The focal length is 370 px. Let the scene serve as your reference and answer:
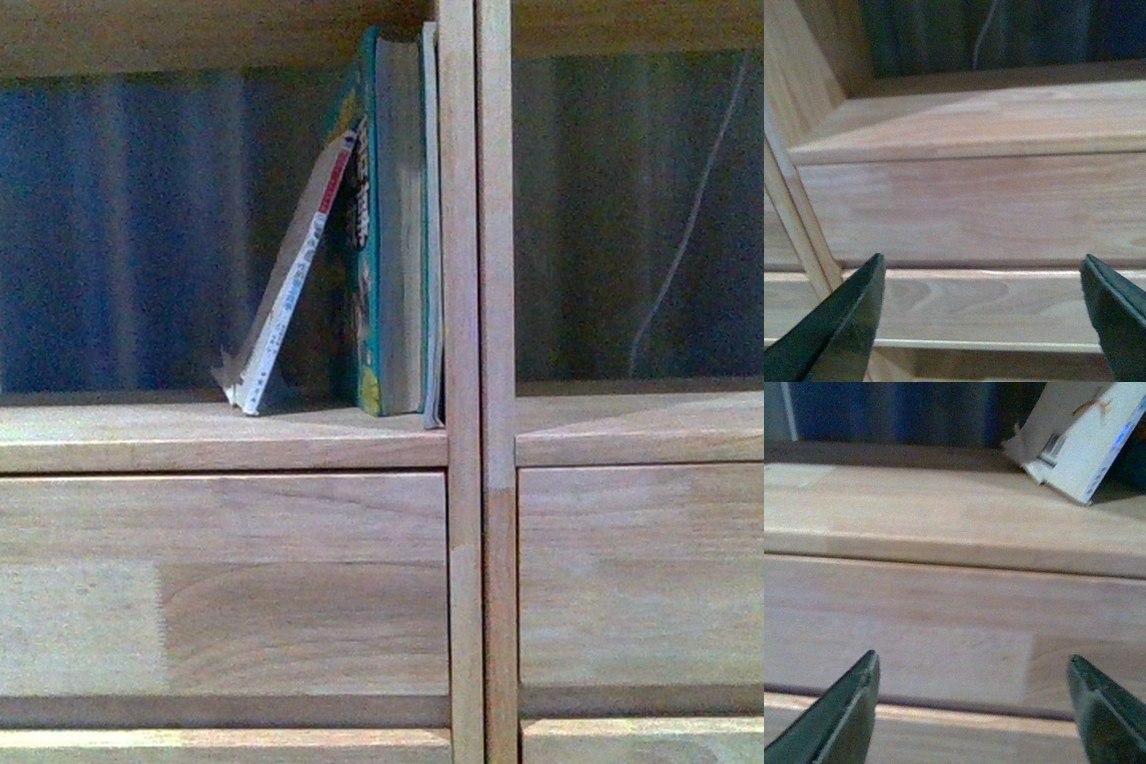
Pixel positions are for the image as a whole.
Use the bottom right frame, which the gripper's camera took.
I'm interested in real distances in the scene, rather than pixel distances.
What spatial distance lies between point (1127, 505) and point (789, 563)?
0.272m

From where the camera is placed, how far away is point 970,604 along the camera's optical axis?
25.6cm

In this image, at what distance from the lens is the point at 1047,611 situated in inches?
10.05

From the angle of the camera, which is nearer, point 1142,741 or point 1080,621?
point 1142,741

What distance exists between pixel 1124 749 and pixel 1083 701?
0.017m

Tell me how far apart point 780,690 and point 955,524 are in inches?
8.85

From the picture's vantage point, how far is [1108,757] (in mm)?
80

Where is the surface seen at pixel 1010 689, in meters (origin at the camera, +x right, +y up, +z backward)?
(0.045, -0.096, -0.298)

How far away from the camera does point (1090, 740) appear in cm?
8.7

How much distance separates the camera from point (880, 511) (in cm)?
27.9

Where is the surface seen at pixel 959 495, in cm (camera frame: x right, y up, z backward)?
(0.3, 6.7, -32.1)

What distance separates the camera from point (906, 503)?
0.972ft

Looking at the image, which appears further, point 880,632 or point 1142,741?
point 880,632

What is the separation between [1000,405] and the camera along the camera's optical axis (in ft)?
1.829

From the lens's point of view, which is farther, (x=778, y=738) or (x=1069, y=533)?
(x=1069, y=533)

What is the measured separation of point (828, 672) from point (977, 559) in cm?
16.4

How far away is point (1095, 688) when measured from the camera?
0.084m
